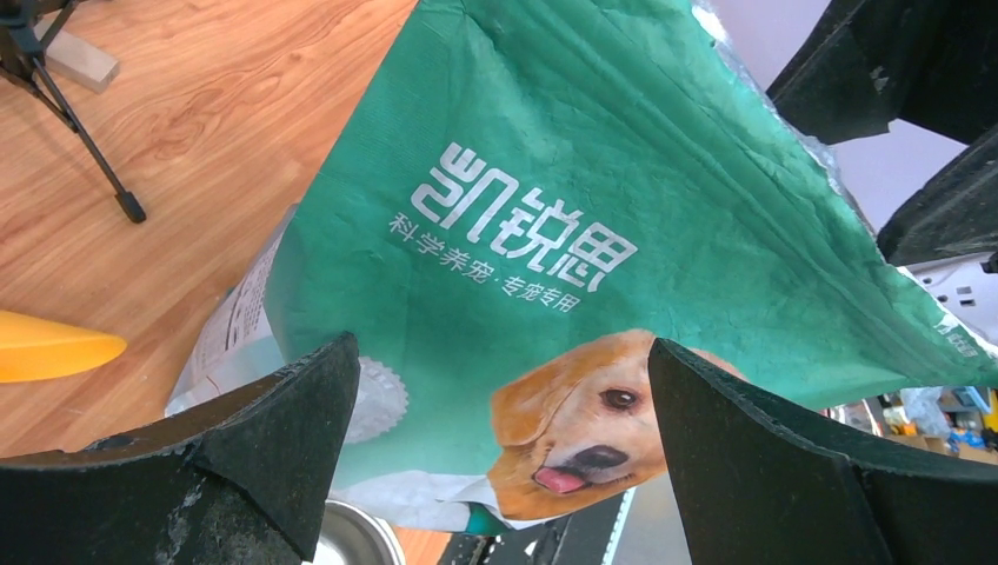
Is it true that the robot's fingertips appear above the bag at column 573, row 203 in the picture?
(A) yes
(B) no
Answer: B
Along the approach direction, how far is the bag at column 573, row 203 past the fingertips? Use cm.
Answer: 1.4 centimeters
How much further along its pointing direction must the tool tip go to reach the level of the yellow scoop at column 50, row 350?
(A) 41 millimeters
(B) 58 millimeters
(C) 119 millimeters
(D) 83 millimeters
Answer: B
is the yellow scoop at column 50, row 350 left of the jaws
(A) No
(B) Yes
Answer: B
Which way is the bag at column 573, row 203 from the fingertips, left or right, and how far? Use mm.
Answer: 17 millimeters to the right
